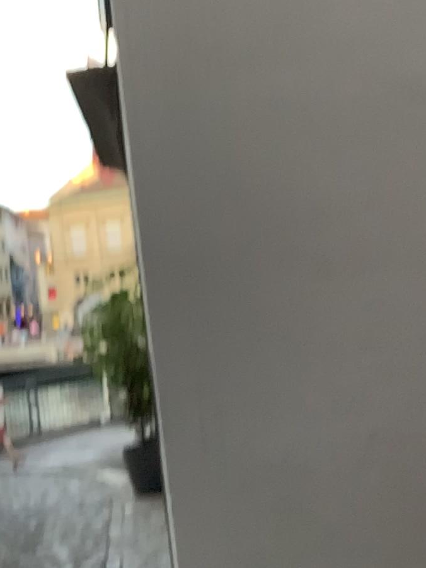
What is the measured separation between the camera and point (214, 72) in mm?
2424

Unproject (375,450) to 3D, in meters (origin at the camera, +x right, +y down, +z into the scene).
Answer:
(0.38, 0.39, 2.40)

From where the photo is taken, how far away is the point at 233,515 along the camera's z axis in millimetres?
2404

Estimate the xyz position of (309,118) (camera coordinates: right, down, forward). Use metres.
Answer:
(0.22, -0.38, 2.41)

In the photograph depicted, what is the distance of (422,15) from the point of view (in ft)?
7.87

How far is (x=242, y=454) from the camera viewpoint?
7.90 ft

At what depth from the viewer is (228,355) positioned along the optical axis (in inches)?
95.2

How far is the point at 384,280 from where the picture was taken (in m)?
2.40

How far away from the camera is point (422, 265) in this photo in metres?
2.40

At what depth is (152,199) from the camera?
245cm

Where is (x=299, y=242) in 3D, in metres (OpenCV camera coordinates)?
(0.20, -0.10, 2.41)

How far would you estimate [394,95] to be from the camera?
240cm
